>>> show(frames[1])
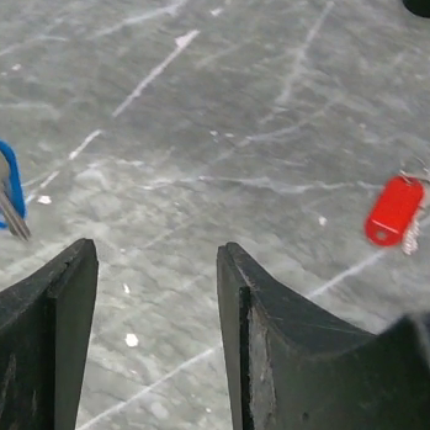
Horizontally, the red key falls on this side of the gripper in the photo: right
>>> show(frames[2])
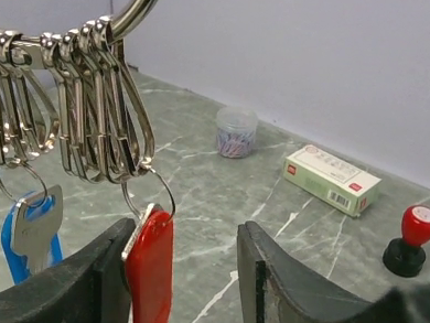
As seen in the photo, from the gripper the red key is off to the left.
